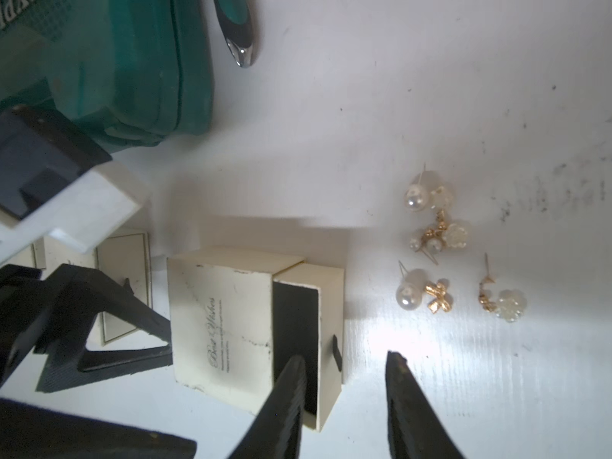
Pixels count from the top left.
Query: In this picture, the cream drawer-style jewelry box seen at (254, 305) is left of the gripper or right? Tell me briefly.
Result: From what I can see, left.
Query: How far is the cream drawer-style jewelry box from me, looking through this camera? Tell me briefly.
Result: Looks like 4.9 inches.
